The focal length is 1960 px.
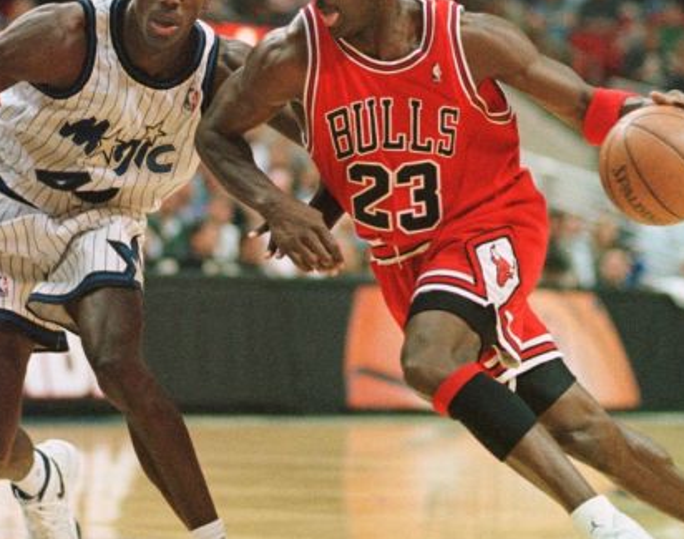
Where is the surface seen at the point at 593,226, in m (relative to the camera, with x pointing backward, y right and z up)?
(-19.69, 2.53, 0.44)

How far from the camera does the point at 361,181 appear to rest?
5.78 m

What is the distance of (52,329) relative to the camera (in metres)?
6.32

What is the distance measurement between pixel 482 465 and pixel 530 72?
6746 mm

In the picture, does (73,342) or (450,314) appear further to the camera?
(73,342)

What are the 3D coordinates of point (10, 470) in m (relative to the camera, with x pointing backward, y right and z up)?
(-6.46, -1.09, -0.66)

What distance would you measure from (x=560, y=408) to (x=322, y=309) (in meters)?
10.4

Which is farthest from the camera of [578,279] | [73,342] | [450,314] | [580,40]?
[580,40]

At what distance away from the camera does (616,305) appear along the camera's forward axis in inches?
688

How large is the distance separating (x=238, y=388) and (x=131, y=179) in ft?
31.5

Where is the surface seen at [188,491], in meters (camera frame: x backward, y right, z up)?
(-5.70, -0.45, -0.65)

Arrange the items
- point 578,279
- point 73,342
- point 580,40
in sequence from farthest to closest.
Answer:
point 580,40 > point 578,279 > point 73,342

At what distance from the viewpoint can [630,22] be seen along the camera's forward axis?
2322 cm

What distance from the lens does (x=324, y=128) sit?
18.9 ft

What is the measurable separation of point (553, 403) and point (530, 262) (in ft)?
1.44

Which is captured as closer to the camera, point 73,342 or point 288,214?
point 288,214

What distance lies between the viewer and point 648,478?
560 cm

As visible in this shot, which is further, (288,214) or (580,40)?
(580,40)

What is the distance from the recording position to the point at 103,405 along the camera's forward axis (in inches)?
592

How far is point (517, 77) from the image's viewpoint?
18.6 ft

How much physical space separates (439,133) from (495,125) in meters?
0.21

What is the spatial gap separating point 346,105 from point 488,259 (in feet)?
2.04

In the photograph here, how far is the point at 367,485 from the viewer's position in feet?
34.4
